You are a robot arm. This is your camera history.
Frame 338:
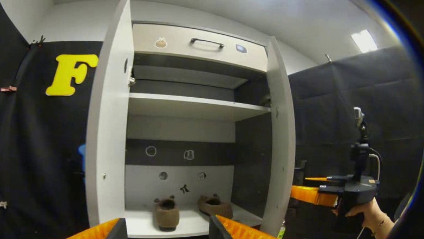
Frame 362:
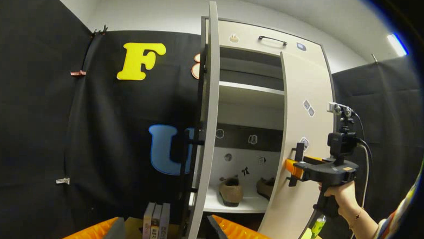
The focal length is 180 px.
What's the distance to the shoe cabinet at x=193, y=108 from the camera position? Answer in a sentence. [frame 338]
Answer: The camera is 0.574 m from the shoe cabinet at x=193, y=108.
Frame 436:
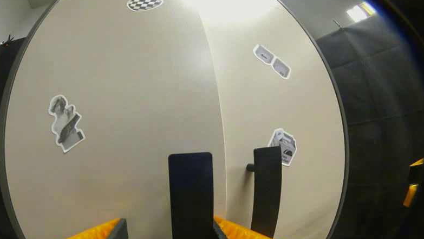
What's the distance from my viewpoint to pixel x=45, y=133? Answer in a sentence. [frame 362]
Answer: That's 0.537 m.
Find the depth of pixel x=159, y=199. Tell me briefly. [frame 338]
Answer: 0.635 m or so.
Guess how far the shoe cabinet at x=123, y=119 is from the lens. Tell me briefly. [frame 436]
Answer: Roughly 0.145 m.
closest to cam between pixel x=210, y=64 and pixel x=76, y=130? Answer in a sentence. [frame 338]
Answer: The nearer one is pixel x=210, y=64.
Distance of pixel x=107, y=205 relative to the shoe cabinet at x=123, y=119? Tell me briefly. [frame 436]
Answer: Looks like 0.096 m.
